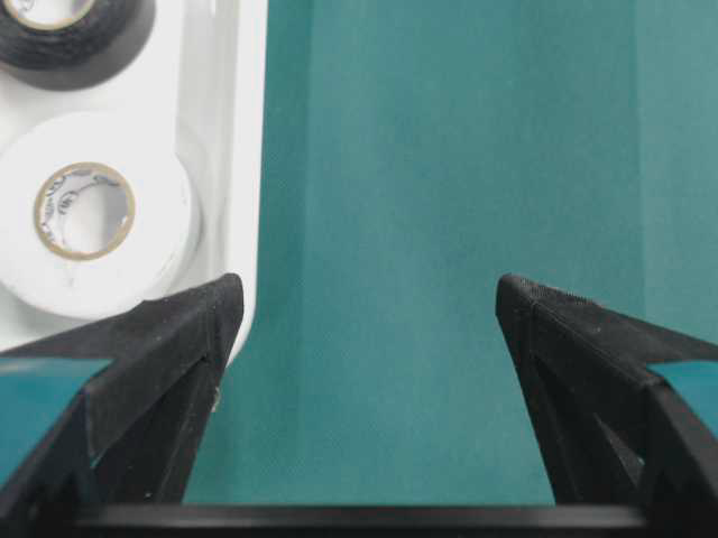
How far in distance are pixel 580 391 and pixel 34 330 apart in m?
0.215

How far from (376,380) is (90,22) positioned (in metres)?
0.172

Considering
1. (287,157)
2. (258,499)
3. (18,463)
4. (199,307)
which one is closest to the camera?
(18,463)

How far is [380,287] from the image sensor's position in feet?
0.883

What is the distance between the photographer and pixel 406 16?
29.0 cm

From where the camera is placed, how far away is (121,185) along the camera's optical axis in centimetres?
25.6

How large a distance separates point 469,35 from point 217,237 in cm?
13.0

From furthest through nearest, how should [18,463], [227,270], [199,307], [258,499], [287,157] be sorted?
1. [287,157]
2. [258,499]
3. [227,270]
4. [199,307]
5. [18,463]

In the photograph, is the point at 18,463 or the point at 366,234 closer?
the point at 18,463

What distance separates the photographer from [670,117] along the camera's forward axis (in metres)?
0.280

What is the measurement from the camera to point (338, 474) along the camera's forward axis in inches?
10.07

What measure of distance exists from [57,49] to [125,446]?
19.0cm

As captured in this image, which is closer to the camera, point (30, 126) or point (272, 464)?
point (272, 464)

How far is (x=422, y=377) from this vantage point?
262mm

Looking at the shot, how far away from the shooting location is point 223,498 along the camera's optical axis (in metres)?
0.255

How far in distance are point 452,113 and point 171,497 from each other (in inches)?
7.82

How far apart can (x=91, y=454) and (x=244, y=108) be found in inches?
6.52

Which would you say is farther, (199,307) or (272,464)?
(272,464)

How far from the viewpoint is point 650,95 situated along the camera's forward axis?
0.924ft

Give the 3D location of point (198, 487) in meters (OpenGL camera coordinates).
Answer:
(-0.054, -0.080, -0.256)

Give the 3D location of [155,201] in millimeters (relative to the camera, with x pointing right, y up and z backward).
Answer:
(-69, 23, -255)

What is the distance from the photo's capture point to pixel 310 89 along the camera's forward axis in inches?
11.21

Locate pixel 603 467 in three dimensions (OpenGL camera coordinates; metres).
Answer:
(0.045, -0.036, -0.124)
